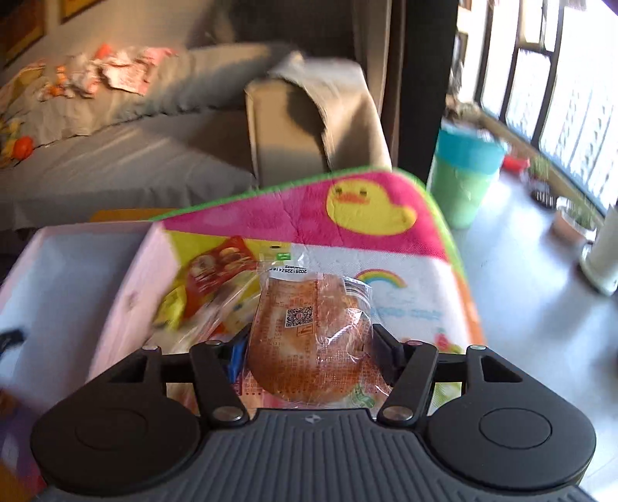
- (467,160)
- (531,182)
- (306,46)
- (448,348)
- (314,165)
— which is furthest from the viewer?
(531,182)

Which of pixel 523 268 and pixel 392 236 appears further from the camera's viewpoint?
pixel 523 268

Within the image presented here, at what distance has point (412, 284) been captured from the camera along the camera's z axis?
28.8cm

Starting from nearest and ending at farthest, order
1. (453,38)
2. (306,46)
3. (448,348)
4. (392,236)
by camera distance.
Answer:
1. (448,348)
2. (392,236)
3. (453,38)
4. (306,46)

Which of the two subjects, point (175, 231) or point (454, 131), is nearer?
point (175, 231)

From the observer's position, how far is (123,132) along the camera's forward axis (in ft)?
2.903

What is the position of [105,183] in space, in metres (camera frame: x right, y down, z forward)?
(-0.595, -0.230, 0.650)

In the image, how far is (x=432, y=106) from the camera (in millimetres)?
918

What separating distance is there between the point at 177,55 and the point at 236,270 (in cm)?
123.2

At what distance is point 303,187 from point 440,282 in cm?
23.4

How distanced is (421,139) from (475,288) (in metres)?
0.639

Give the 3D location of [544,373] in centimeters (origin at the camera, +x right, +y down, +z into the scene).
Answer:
(86.3, 41.1, 75.4)

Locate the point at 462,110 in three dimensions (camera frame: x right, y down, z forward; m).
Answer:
(1.739, -1.768, 2.676)

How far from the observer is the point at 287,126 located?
54.9 cm

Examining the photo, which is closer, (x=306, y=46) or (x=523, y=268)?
(x=306, y=46)

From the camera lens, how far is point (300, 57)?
0.769 m

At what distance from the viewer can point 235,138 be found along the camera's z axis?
2.504 ft

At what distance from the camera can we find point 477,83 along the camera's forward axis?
2615 millimetres

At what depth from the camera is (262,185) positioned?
652mm

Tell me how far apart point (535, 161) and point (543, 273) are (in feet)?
3.860

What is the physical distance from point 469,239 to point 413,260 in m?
1.149

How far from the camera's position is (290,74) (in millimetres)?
520

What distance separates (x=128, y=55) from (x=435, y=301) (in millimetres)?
1501
